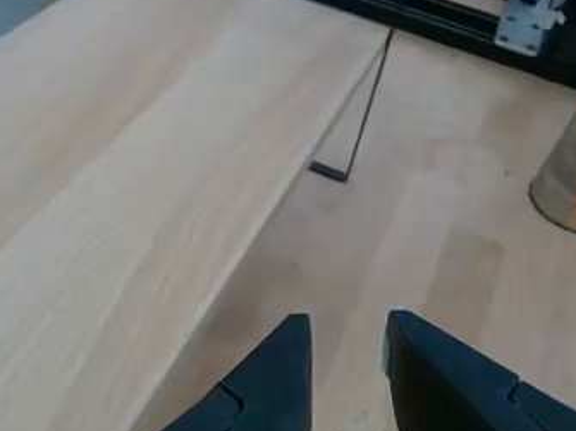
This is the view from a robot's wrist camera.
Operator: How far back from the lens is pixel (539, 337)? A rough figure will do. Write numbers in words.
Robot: Forty-one centimetres.
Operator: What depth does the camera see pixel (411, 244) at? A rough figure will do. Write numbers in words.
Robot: Forty-five centimetres.
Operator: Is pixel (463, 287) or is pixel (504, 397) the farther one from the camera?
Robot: Pixel (463, 287).
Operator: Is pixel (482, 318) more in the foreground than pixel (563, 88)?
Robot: Yep.
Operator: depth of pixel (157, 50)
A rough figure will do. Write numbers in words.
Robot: Thirty-four centimetres.
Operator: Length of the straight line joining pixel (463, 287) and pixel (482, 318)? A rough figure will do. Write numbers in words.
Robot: Three centimetres.
